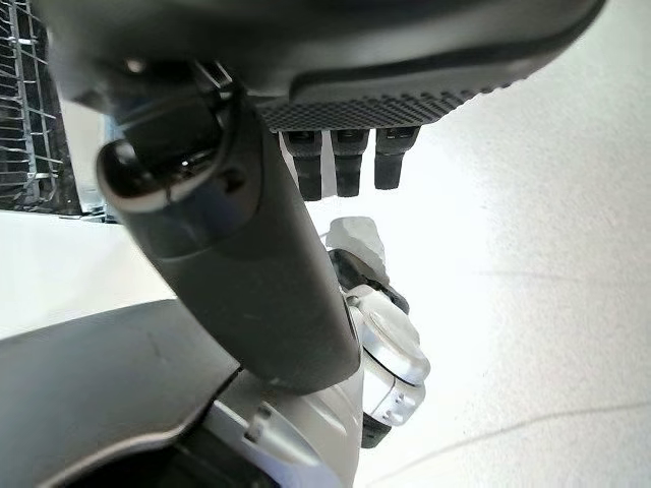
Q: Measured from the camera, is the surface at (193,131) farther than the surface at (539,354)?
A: no
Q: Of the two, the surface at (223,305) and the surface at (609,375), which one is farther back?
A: the surface at (609,375)
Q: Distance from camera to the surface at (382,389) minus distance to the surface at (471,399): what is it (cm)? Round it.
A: -36 centimeters
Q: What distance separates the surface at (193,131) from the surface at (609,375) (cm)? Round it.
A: 77 centimeters
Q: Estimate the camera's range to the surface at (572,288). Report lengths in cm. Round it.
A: 57 centimeters
